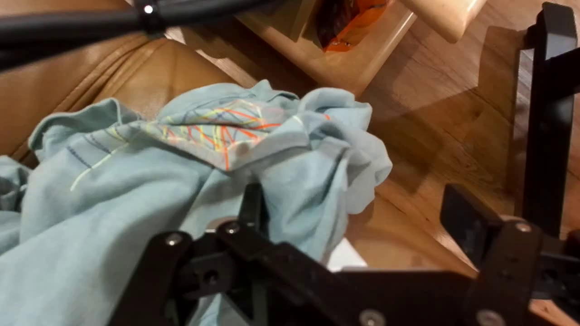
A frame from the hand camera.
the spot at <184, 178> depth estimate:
17 centimeters
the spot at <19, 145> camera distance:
25 centimeters
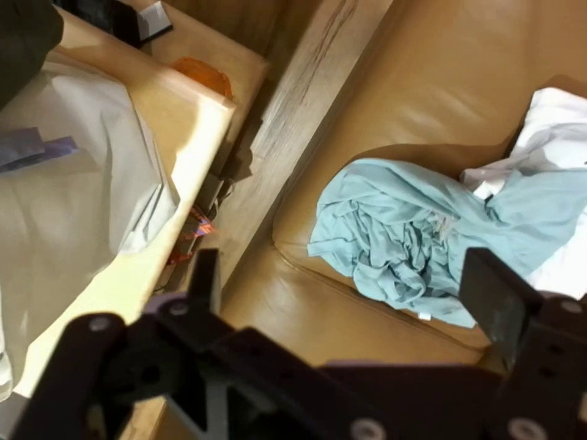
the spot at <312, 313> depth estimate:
89 centimeters
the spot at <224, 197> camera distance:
130 centimeters
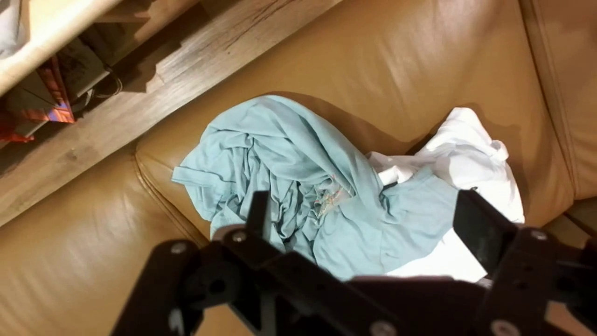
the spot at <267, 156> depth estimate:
46 centimeters
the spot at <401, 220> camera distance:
43 centimeters
